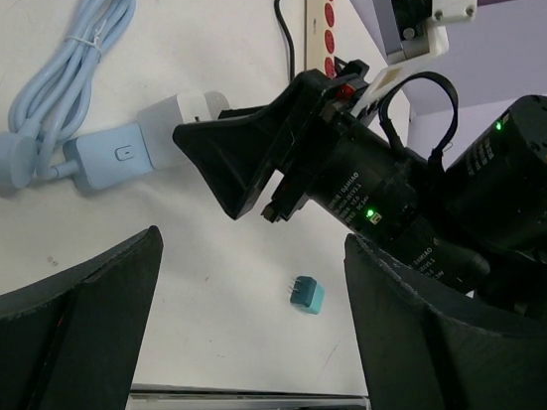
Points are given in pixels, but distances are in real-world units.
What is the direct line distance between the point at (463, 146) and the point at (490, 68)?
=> About 19.8 cm
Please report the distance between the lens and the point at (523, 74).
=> About 83.0 cm
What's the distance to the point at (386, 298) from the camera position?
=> About 9.9 cm
